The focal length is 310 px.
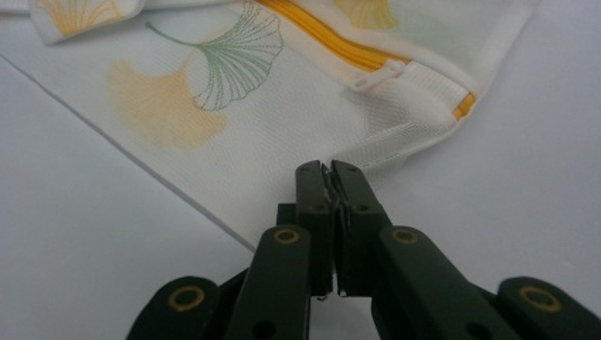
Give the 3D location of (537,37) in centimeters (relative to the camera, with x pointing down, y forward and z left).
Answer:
(-7.2, 16.4, -12.8)

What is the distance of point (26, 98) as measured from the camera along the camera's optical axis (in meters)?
0.12

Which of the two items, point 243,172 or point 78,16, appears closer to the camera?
point 243,172

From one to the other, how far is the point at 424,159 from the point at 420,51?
0.06 metres

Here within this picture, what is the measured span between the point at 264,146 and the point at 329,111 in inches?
1.20

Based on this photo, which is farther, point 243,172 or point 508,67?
point 508,67

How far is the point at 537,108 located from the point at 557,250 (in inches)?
2.67

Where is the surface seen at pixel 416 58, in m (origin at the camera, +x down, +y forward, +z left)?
(-0.051, 0.139, -0.053)

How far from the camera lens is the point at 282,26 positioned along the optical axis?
13.6cm

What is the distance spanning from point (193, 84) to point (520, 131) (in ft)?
0.49

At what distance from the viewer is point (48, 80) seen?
125mm

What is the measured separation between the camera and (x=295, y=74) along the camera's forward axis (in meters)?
0.13

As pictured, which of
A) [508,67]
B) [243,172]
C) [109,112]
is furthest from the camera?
[508,67]

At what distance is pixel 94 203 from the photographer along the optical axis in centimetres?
10.9

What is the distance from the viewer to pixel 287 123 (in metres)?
0.12

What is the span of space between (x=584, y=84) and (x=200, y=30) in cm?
19.1

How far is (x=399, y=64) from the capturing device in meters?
0.14

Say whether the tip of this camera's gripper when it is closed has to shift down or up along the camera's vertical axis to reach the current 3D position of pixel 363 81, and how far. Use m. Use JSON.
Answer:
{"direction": "up", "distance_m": 0.044}

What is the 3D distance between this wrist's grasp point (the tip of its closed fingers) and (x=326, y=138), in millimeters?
21

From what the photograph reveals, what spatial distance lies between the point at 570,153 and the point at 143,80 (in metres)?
0.20

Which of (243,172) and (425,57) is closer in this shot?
(243,172)

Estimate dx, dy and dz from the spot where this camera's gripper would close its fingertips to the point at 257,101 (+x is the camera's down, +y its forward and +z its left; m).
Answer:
(-0.035, 0.005, 0.025)

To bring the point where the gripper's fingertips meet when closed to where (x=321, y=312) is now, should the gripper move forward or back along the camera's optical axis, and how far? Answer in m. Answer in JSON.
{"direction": "back", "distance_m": 0.023}

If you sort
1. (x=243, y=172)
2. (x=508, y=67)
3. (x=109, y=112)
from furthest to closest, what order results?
(x=508, y=67)
(x=109, y=112)
(x=243, y=172)

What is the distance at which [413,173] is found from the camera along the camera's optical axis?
4.56 inches

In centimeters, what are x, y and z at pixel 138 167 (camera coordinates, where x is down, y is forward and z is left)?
(-0.1, 11.6, 6.1)

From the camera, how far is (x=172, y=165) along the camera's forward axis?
0.12m
